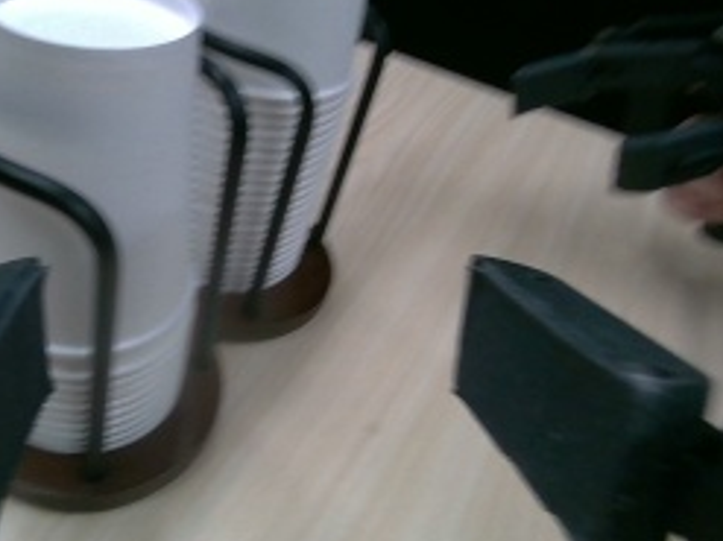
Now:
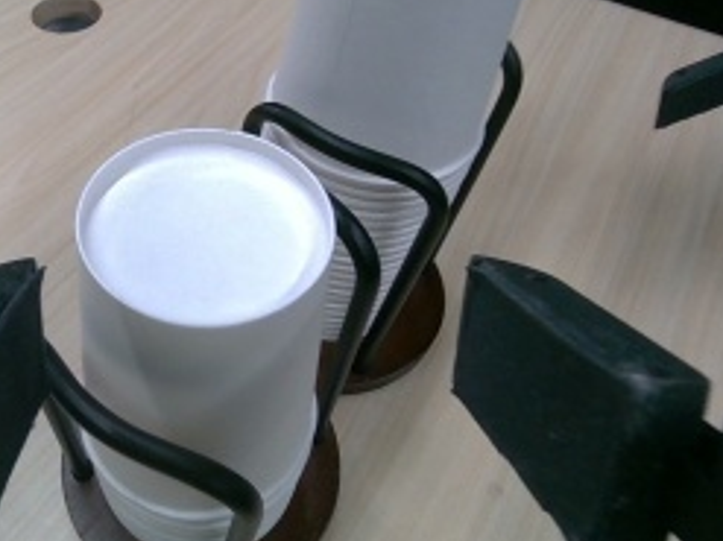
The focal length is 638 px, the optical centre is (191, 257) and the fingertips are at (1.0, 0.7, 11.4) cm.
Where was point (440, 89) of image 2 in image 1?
[312, 0]
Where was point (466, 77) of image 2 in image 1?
out of view
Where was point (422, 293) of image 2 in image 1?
[313, 264]
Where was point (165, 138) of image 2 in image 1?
out of view
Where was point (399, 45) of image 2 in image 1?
out of view
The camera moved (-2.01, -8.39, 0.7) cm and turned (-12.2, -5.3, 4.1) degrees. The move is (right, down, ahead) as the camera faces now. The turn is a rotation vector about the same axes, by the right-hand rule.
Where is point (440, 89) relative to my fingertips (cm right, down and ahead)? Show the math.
In image 1: (312, 0)
Lens distortion: small
Without the rotation = (312, 0) rotated by (12.2, 5.3, -4.1) degrees = (367, -196)
Disparity in y = -196 − 89 = -285 px
Pixels from centre = -196 − 257 = -453 px
Depth = (focal length × move down − pixels from centre × move ahead) / disparity = (638 × (-8.39) − (-453) × 0.7) / (-285) = (-5352.82 − (-317.1)) / (-285) = -5035.72 / (-285) = 17.7 cm
Right of the camera = (x − centre x) × depth / focal length = (440 − 191) × 17.7 / 638 = 6.9 cm
Down from the camera = (y − centre y) × depth / focal length = (89 − 257) × 17.7 / 638 = -4.7 cm
Offset = (right, down, depth) − fingertips = (6.9, -4.7, 17.7) − (1.0, 0.7, 11.4) = (5.9, -5.4, 6.3) cm
Would the fingertips close on that exact spot? no
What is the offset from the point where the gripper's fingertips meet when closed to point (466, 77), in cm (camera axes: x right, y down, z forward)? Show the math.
In image 1: out of view, so can't triangulate
Depth by eye ≈ 17.7 cm
Right of the camera = (x − centre x) × depth / focal length = (466 − 191) × 17.7 / 638 = 7.6 cm
Down from the camera = (y − centre y) × depth / focal length = (77 − 257) × 17.7 / 638 = -5.0 cm
Offset = (right, down, depth) − fingertips = (7.6, -5.0, 17.7) − (1.0, 0.7, 11.4) = (6.6, -5.7, 6.3) cm
Would the fingertips close on that exact spot? no
